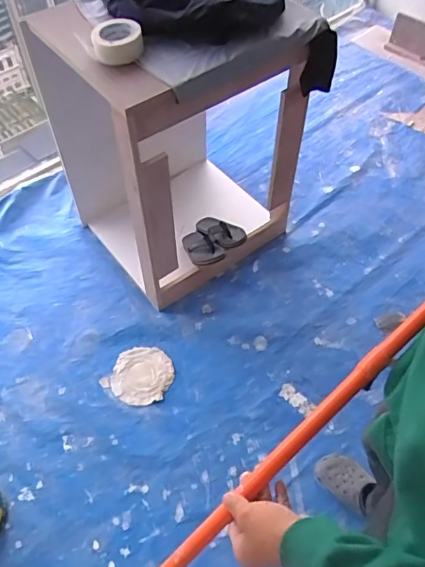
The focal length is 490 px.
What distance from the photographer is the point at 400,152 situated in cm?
204.5

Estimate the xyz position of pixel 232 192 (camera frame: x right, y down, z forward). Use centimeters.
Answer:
(7.5, -35.7, 189.4)

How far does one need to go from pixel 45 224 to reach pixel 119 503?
1011mm

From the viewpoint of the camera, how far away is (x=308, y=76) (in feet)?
4.143

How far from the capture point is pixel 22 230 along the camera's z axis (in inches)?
69.93

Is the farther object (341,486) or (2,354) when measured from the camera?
(2,354)

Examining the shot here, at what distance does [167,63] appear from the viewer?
3.459ft

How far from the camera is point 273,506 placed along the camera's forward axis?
514mm

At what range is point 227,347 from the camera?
1.540m

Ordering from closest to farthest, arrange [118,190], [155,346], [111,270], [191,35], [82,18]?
1. [191,35]
2. [82,18]
3. [155,346]
4. [111,270]
5. [118,190]

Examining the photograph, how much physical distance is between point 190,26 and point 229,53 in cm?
10.7

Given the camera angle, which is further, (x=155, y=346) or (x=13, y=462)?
(x=155, y=346)

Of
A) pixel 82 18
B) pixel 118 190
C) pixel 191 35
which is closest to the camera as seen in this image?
pixel 191 35

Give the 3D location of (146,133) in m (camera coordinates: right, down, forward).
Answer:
(-0.145, -0.332, 1.055)

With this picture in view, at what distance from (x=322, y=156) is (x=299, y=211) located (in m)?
0.334

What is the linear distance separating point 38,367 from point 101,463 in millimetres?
361

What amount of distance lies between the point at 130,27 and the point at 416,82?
1718mm

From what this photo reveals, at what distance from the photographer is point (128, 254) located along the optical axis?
174.8cm

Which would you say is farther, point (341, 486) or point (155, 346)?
point (155, 346)

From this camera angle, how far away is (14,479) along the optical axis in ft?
4.293

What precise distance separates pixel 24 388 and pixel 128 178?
28.01 inches

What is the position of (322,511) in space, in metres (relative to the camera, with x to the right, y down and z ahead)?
(0.264, 0.550, 1.234)

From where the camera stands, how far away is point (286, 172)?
1.526 m
